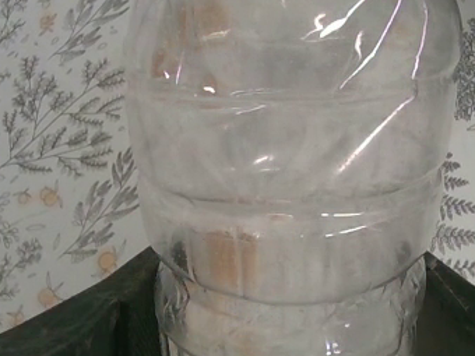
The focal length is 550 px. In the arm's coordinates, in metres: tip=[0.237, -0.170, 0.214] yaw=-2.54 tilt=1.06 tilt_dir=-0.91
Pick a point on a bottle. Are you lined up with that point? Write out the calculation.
Bottle: at (294, 45)
Spot straight below the gripper: (291, 251)
Offset right in the picture: about 0.008 m
Offset up in the picture: about 0.030 m
Picture right, in the arm's axes = (cos(yaw), sin(yaw)) = (cos(-2.54), sin(-2.54)) = (-0.824, -0.566)
Picture up, in the arm's axes = (-sin(yaw), cos(yaw)) = (0.566, -0.824)
Move = offset right * picture right + offset up * picture up = 0.008 * (-0.824, -0.566) + 0.030 * (0.566, -0.824) = (0.010, -0.029) m
New position = tip + move = (0.237, -0.170) + (0.010, -0.029) = (0.247, -0.199) m
Length of the move = sqrt(0.010^2 + (-0.029)^2) = 0.031 m
Lined up (within 0.02 m)? 0.031 >= 0.02, so no
